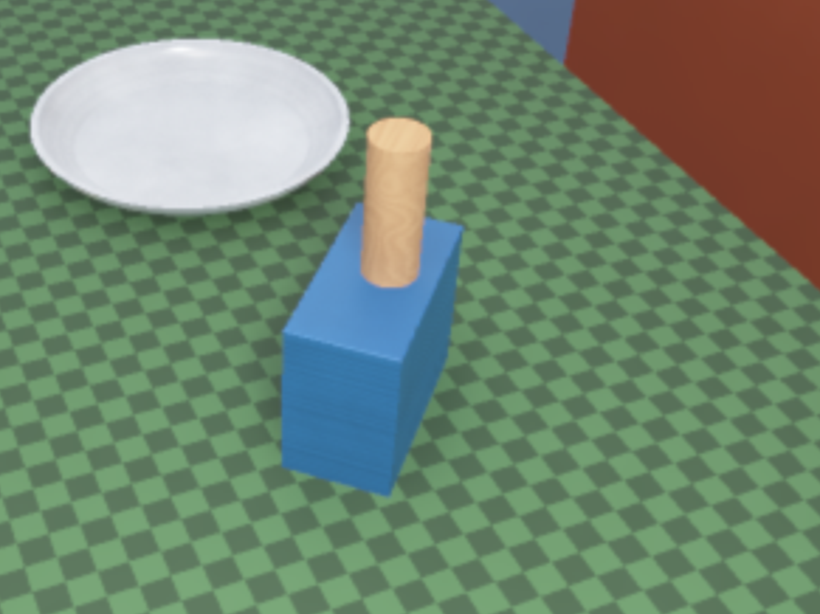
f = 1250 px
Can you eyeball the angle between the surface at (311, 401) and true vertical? approx. 0°
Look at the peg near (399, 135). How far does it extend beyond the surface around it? approx. 0.06 meters
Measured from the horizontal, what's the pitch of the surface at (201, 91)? approx. 2°
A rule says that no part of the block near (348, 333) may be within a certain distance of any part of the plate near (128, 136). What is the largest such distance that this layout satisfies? approx. 0.08 meters
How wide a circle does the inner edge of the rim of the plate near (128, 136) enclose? approx. 0.15 meters
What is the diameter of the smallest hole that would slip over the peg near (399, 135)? approx. 0.02 meters
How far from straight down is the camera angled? approx. 50°
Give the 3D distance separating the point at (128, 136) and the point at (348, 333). approx. 0.26 meters
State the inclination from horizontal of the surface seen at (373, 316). approx. 0°
